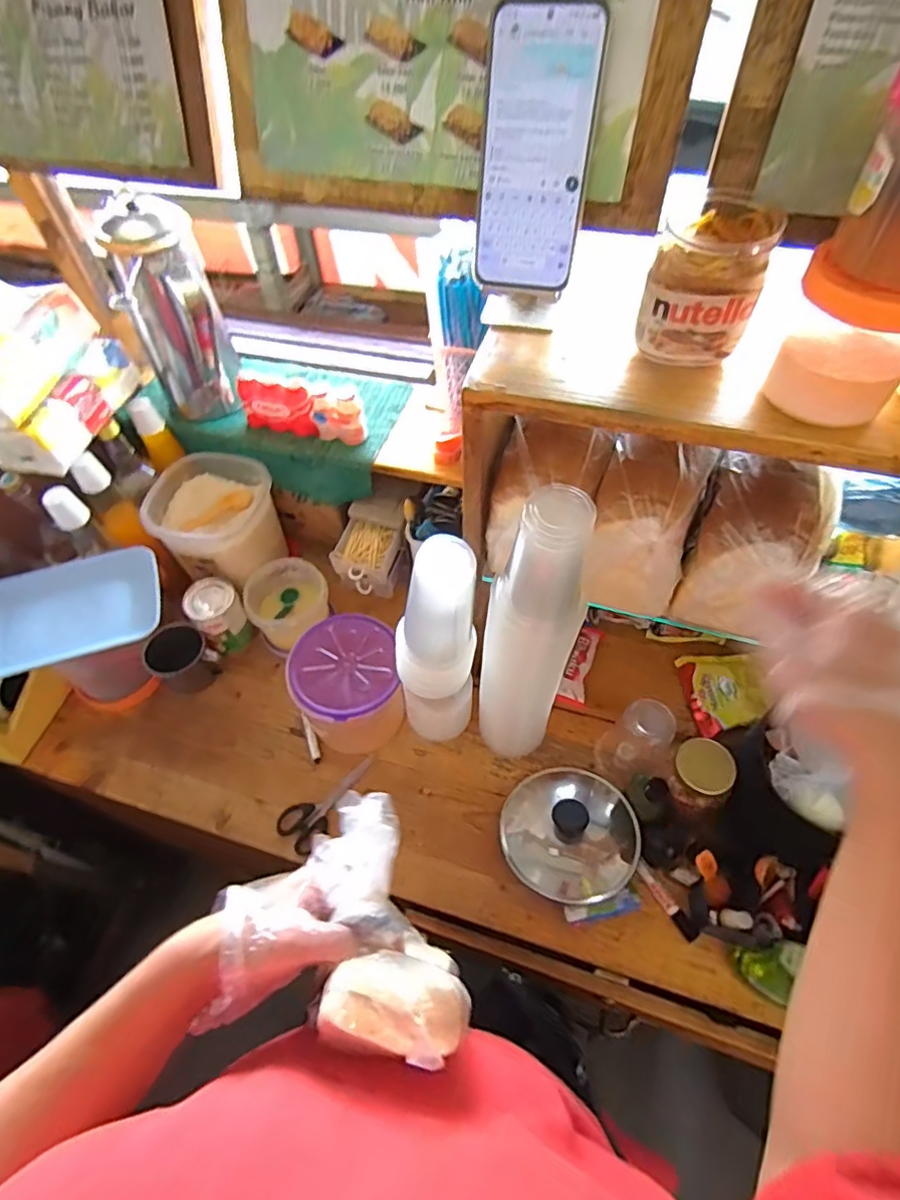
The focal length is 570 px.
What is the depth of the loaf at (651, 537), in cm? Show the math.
Edges: (666, 441), (613, 610)
Real size ≈ 17.0 cm
Apparent size = √((666 − 613)² + (610 − 441)²) = 177 px
Distance = focal length × real size / apparent size = 570 × 17.0 / 177 = 54.7 cm
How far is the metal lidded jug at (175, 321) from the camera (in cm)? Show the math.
Edges: (127, 191), (206, 421)
Real size ≈ 32.9 cm
Apparent size = √((206 − 127)² + (421 − 191)²) = 243 px
Distance = focal length × real size / apparent size = 570 × 32.9 / 243 = 77.2 cm
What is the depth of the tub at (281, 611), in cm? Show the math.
Edges: (255, 627), (318, 569)
Real size ≈ 13.1 cm
Apparent size = √((318 − 255)² + (627 − 569)²) = 86 px
Distance = focal length × real size / apparent size = 570 × 13.1 / 86 = 86.8 cm
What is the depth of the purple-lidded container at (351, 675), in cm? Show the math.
Edges: (346, 613), (346, 754)
Real size ≈ 19.0 cm
Apparent size = 754 − 613 = 141 px
Distance = focal length × real size / apparent size = 570 × 19.0 / 141 = 76.8 cm
